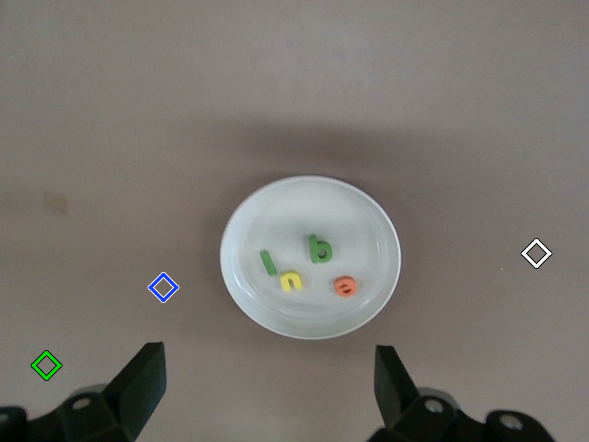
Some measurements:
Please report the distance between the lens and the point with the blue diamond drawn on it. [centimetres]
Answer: Approximately 44.9 cm.
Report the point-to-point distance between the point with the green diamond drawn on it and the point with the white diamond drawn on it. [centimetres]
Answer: The distance is about 66.2 cm.
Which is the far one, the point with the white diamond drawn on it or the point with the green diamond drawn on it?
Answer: The point with the green diamond drawn on it lies farther out.
